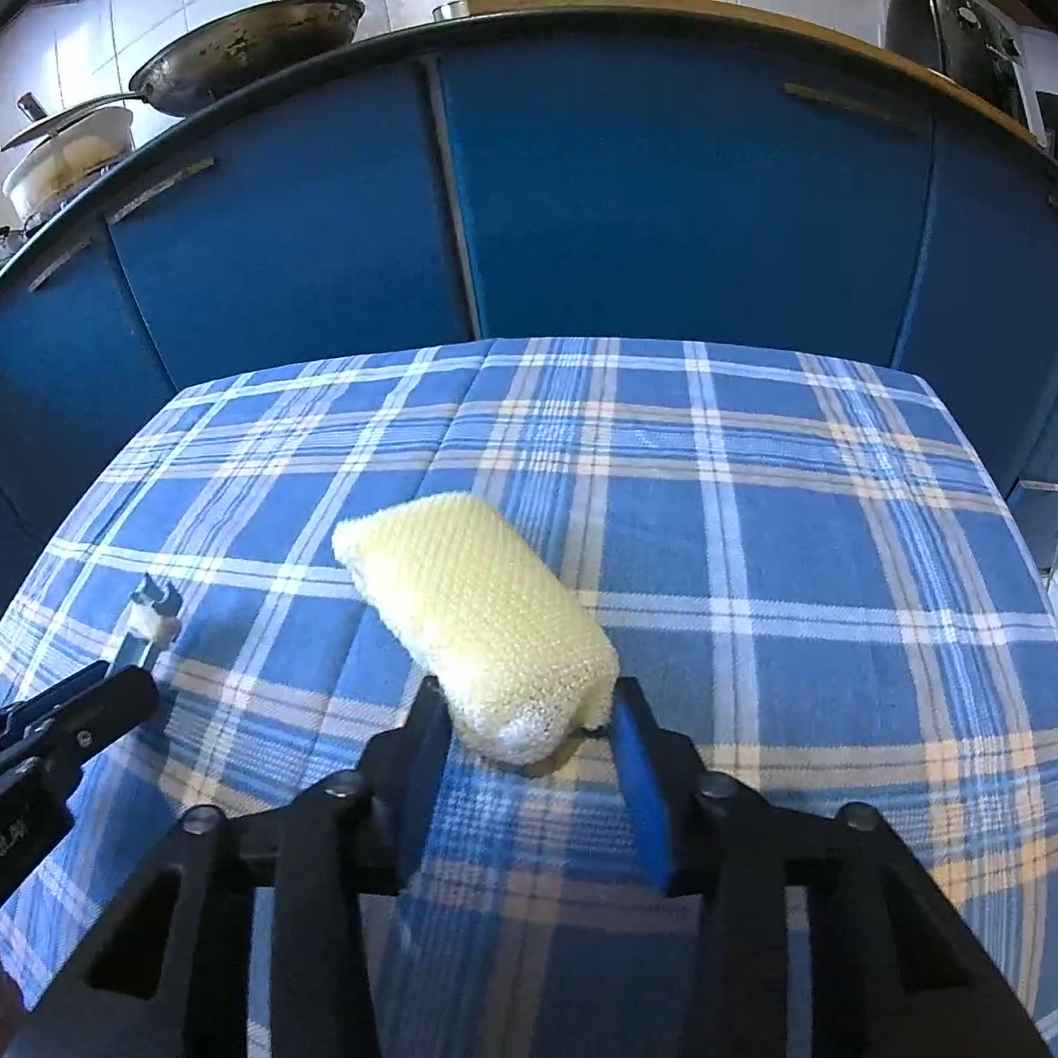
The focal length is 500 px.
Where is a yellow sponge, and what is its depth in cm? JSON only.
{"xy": [523, 662], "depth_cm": 11.4}
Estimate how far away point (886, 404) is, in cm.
20.2
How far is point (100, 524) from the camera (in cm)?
22.1
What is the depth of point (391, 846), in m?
0.068
